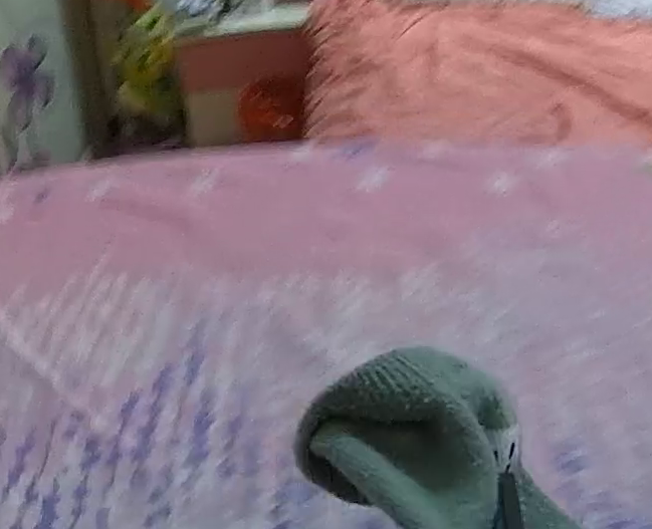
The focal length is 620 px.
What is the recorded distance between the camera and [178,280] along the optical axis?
0.989 feet

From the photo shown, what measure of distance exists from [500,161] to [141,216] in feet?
0.74

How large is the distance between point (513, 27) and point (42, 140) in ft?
4.64

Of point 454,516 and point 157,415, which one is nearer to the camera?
point 454,516

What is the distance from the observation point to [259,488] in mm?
200

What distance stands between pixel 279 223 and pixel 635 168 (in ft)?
0.78

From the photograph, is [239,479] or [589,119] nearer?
[239,479]

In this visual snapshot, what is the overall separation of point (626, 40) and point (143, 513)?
178.3 cm

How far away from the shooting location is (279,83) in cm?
185.4

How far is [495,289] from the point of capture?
27.7cm

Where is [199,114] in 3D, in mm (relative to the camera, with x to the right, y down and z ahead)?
(-416, -479, 1921)

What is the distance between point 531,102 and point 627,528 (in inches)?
43.42

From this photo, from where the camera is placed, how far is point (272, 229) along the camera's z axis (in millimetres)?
331

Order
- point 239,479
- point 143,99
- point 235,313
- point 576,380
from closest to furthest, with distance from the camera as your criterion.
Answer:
point 239,479 → point 576,380 → point 235,313 → point 143,99

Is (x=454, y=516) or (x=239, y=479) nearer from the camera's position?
(x=454, y=516)

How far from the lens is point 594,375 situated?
22.8 centimetres

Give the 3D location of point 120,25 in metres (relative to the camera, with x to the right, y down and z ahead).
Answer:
(-0.734, -0.821, 1.936)

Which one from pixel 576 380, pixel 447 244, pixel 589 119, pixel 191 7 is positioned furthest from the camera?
pixel 191 7

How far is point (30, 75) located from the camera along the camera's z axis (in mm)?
1634

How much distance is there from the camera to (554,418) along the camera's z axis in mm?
213

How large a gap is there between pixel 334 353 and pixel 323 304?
32 mm

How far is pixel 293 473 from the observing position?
204mm

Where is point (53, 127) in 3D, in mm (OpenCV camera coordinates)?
(-887, -452, 1825)
